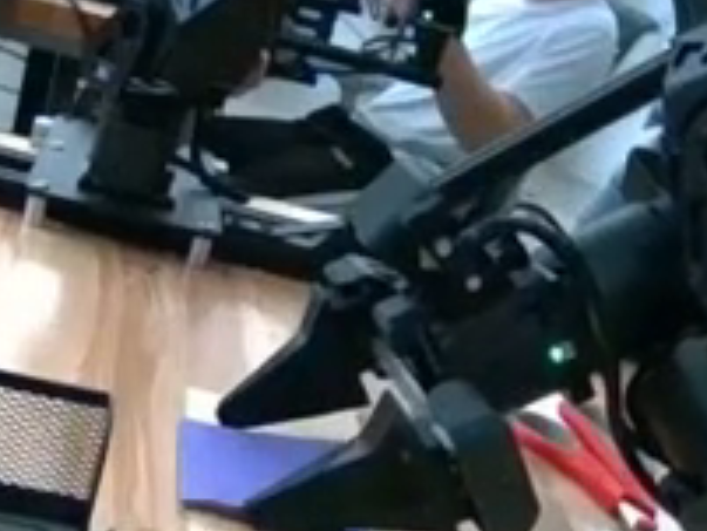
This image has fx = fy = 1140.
[request] Which is nearest the camera out of the spot at (x=652, y=490) and the spot at (x=262, y=293)?
[reply] spot at (x=652, y=490)
[request] Estimate the distance between the camera and the spot at (x=641, y=388). [millimeters] A rough figure will do.
[reply] 440
[request] How much distance separates the camera from the spot at (x=170, y=219) (millimeters)? A rough figure will do.
[reply] 727
[request] Estimate the real-world distance between the spot at (x=22, y=367) and the spot at (x=262, y=293). [millimeters] A rough figure will do.
[reply] 223
[request] distance from camera to the spot at (x=240, y=205) (millimeters)? A rough figure will do.
[reply] 772
[request] Let me know the depth of the spot at (x=22, y=367). [millimeters] A rough figure will do.
[reply] 510
[request] Looking at this photo, what's the depth of the spot at (x=247, y=276) (millimeters)? A rough figure will do.
[reply] 732
